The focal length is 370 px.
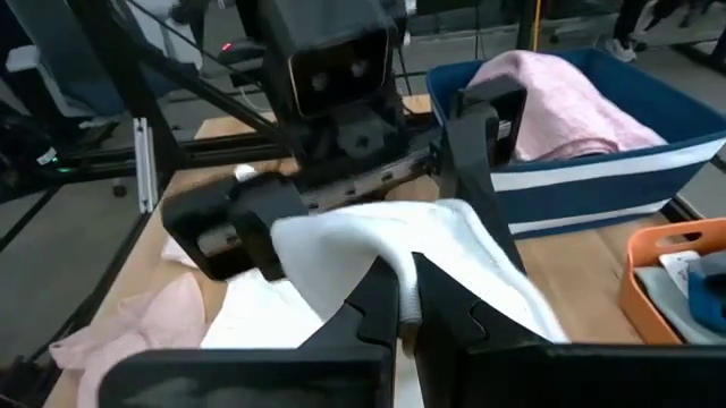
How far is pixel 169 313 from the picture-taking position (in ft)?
1.40

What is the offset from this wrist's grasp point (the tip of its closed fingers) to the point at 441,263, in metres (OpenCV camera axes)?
(0.013, 0.001, 0.013)

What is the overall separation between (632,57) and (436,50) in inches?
58.31

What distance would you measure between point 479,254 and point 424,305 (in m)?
0.06

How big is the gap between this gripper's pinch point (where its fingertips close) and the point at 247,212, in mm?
73

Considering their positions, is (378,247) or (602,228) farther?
(602,228)

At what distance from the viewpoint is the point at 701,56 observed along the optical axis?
8.920 ft

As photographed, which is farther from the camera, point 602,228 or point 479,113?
point 602,228

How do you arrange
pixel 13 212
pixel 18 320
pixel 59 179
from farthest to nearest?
1. pixel 13 212
2. pixel 18 320
3. pixel 59 179

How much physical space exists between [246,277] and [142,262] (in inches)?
6.95

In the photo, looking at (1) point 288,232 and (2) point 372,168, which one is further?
(2) point 372,168

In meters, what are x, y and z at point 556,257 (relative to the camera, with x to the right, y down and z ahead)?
(0.225, 0.064, 0.441)

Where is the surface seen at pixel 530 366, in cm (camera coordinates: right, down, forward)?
(1.7, 1.7, 3.8)

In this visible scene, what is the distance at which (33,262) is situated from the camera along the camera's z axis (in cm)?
182.1

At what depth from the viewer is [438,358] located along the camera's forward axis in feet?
0.23

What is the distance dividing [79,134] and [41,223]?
0.61m

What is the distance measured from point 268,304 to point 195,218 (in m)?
0.29

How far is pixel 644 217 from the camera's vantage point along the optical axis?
18.42 inches

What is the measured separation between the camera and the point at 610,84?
1.759 feet

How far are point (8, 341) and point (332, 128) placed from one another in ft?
6.72

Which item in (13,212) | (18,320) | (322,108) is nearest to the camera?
(322,108)

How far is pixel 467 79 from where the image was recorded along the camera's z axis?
0.57 m

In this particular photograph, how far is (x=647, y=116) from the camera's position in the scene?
0.48 metres

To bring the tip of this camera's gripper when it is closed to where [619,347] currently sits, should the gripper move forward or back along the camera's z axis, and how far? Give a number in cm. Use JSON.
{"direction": "back", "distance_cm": 7.4}

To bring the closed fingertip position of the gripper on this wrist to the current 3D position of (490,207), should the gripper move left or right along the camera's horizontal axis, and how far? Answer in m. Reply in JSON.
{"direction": "right", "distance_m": 0.040}

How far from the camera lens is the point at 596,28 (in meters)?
2.94

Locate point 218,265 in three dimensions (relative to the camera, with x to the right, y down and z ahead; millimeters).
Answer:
(-74, 29, 178)
